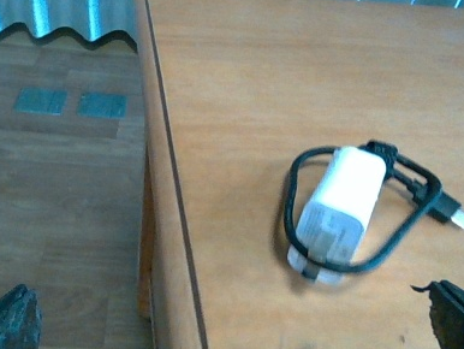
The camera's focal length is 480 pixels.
the charger located at (341, 208) L-R distance from jaws - right by 51 mm
approach-axis distance from the jaw tips to the charger located at (341, 208) - 80 mm
